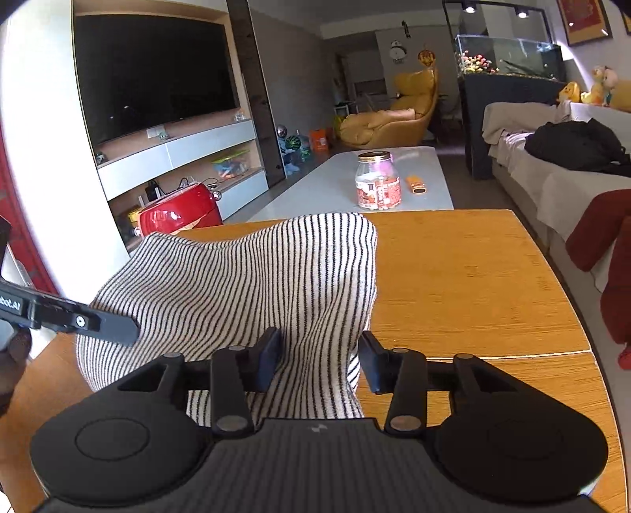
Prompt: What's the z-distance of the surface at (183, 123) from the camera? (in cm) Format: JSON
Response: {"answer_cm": 193.6}

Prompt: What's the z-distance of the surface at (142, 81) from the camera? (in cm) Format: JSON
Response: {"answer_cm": 144.5}

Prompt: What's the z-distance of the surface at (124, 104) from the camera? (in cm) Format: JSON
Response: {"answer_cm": 136.7}

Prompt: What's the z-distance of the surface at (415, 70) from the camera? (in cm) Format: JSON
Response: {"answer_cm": 472.6}

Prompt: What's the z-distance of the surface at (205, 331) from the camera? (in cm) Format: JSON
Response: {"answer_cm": 14.2}

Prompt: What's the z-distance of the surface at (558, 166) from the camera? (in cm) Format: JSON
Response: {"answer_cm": 83.5}

